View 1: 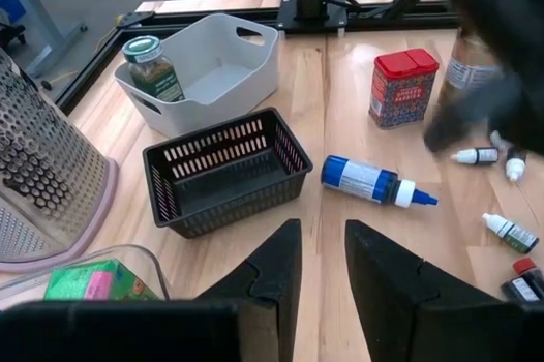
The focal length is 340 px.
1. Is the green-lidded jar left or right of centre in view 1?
left
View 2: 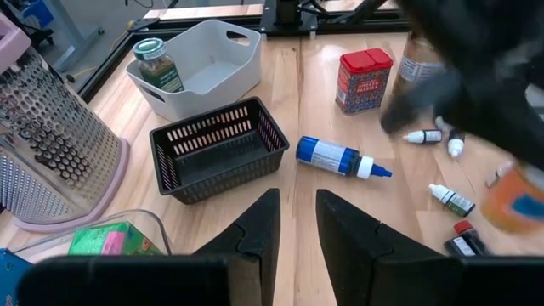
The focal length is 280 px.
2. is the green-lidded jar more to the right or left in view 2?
left
